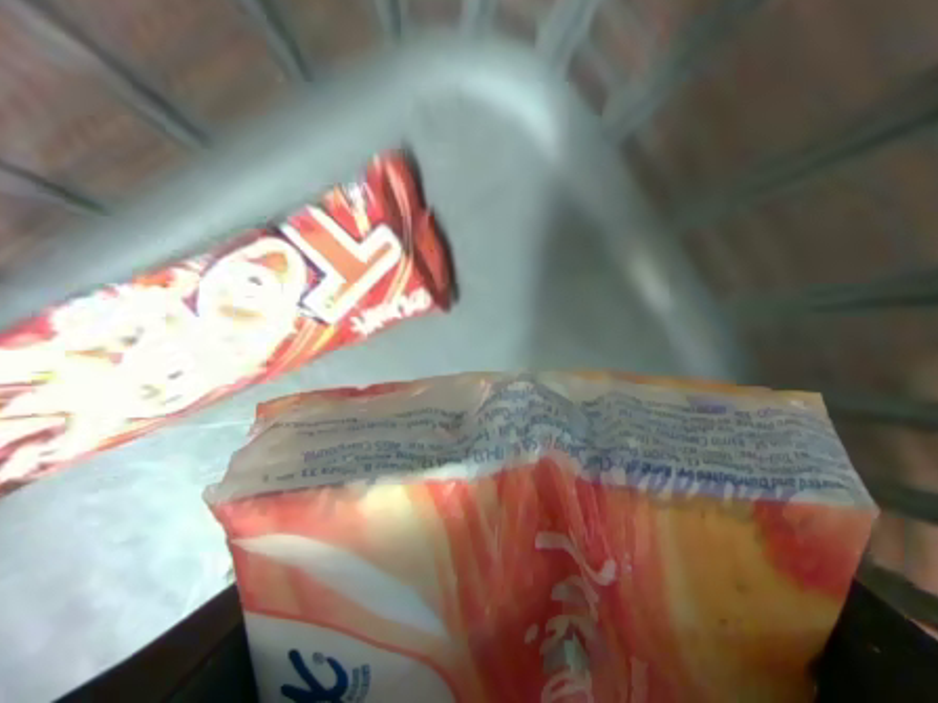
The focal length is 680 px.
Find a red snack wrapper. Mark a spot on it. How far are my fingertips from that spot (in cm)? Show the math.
Where the fingertips would meet: pixel (532, 568), depth ≈ 9.5 cm
Red snack wrapper: pixel (139, 347), depth ≈ 19.7 cm
Forward = object depth - fingertip depth = 19.7 - 9.5 = 10.2 cm
Right of the fingertips ≈ -11.6 cm
Down from the fingertips ≈ -2.8 cm
Distance = √(forward² + right² + down²) = √(10.2² + (-11.6)² + (-2.8)²) = 15.7 cm
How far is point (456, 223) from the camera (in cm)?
22.7
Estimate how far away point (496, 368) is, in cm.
22.9
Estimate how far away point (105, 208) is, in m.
0.204
